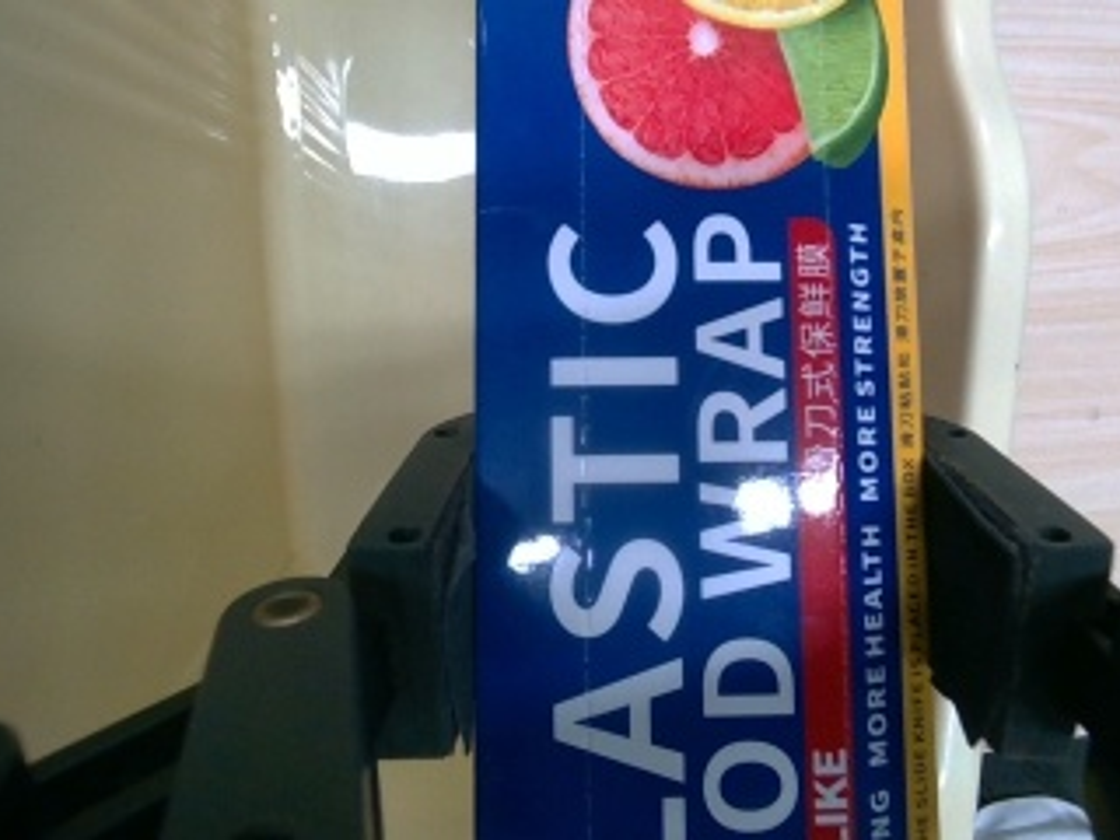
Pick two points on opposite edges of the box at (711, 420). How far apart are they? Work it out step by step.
Real size: about 5.0 cm
Edges: (477, 420), (922, 420)
Apparent size = 922 - 477 = 445 px
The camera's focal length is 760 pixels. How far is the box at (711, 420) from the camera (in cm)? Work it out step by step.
Distance = focal length * real size / apparent size = 760 * 5.0 / 445 = 8.5 cm
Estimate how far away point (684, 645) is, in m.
0.083
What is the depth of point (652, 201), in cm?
8.6
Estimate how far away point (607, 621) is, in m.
0.083
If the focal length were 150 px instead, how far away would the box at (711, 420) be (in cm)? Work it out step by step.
Distance = focal length * real size / apparent size = 150 * 5.0 / 445 = 1.7 cm
